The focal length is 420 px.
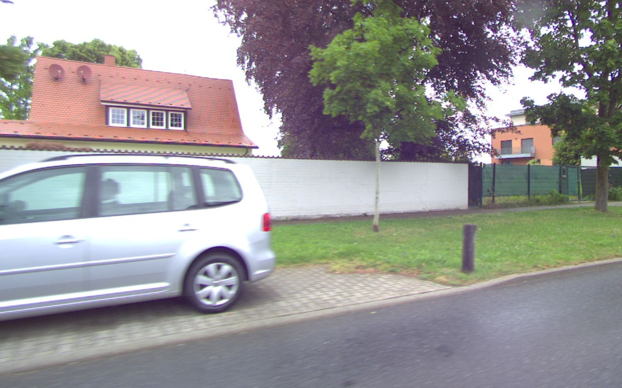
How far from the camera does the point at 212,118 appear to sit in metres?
30.1

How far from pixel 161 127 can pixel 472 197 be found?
19.6 meters

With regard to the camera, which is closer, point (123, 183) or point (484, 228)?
point (123, 183)

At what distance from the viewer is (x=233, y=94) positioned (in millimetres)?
32081

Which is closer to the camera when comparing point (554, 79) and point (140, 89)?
point (554, 79)

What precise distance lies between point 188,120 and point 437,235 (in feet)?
77.0

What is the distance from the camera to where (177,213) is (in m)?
4.48

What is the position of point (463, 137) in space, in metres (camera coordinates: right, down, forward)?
(6.28, -2.26, 16.97)

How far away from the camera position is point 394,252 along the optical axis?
296 inches

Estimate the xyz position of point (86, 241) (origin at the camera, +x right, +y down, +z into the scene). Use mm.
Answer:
(-2070, 417, 4087)

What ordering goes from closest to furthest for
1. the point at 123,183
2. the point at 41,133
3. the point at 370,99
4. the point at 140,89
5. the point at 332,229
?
the point at 123,183, the point at 370,99, the point at 332,229, the point at 41,133, the point at 140,89

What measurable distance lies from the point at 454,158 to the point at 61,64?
2494 cm

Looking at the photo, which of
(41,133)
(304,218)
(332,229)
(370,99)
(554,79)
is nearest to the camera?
(370,99)

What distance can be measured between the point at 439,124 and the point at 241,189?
12.0 meters

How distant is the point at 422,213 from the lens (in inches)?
588

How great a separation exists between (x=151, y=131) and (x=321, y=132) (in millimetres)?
14641

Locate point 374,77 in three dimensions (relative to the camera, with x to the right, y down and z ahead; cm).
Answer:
(143, -250, 927)

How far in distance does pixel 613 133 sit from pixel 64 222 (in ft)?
50.8

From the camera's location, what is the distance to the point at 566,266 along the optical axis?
6669 mm

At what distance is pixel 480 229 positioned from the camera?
10.3 meters

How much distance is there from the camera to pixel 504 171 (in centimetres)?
1903

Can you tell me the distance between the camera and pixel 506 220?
12.1 m

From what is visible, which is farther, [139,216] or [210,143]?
[210,143]
